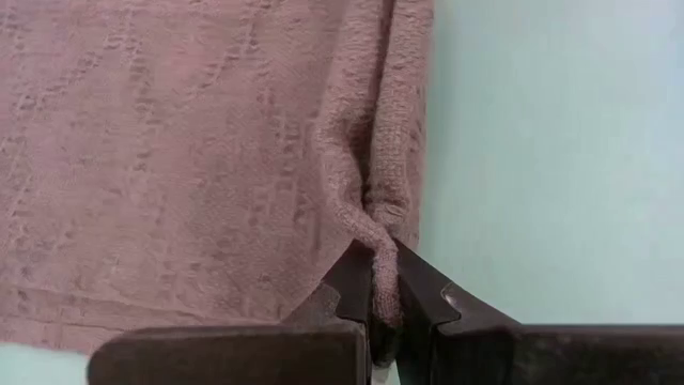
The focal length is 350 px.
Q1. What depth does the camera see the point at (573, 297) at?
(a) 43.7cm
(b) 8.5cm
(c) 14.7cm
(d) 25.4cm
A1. (c) 14.7cm

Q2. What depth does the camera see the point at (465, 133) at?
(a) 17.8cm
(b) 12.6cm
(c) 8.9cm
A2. (a) 17.8cm

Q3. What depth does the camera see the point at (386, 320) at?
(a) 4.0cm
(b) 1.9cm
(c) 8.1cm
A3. (c) 8.1cm

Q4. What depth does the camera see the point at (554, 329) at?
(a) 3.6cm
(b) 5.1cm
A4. (a) 3.6cm

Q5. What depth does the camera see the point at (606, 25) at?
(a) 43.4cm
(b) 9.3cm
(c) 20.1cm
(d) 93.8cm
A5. (c) 20.1cm

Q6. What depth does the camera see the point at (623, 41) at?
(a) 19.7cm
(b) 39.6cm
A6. (a) 19.7cm

